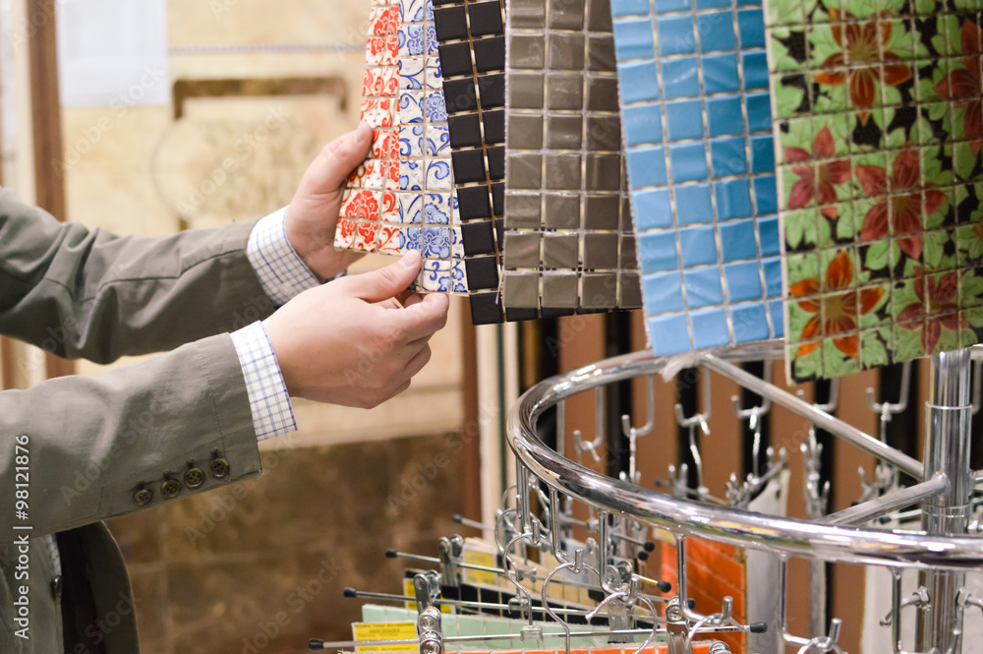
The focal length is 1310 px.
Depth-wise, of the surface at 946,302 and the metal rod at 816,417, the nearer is the surface at 946,302.
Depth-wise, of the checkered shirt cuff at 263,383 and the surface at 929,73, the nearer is the surface at 929,73.
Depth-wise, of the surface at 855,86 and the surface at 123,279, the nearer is the surface at 855,86.
